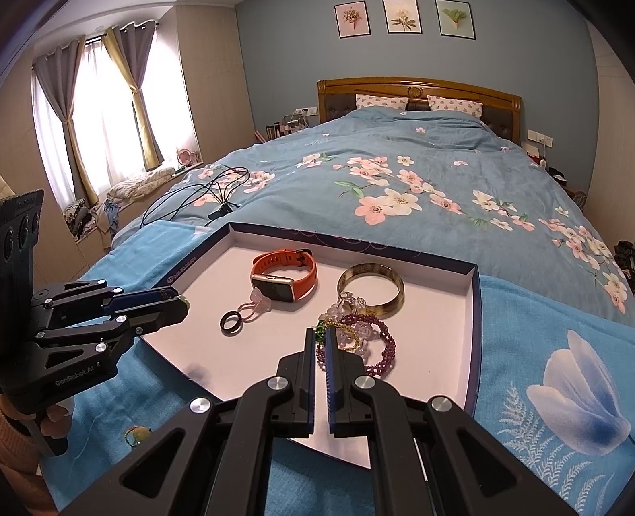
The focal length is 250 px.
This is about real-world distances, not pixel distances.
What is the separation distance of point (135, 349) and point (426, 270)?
1.012 feet

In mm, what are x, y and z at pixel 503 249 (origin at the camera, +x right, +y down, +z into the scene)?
(348, -22, 368)

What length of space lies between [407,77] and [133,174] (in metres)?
2.650

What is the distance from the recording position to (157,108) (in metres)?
1.750

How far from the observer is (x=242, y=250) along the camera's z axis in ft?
1.015

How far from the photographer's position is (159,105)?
1.756 meters

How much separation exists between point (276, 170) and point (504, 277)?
85.5 centimetres

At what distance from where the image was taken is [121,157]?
1.679m

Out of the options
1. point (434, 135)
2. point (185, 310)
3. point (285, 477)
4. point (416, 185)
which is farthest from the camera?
point (434, 135)

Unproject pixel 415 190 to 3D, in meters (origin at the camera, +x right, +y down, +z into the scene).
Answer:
(0.236, -0.165, 0.552)

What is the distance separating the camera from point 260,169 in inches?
38.28

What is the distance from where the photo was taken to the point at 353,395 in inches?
2.91

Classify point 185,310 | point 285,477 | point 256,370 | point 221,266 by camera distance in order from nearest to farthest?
point 285,477
point 185,310
point 256,370
point 221,266

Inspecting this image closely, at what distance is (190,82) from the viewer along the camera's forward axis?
5.609ft

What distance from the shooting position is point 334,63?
1.782 m

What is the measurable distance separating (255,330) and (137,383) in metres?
0.133

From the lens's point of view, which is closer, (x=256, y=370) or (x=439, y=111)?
(x=256, y=370)

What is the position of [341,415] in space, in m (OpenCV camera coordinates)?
(0.008, 0.049, 0.066)

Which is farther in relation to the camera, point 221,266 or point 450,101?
point 450,101

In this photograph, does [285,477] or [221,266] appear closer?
[285,477]

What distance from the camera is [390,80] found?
1.625 meters

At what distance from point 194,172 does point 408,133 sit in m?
1.120

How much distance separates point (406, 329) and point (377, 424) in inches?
5.69
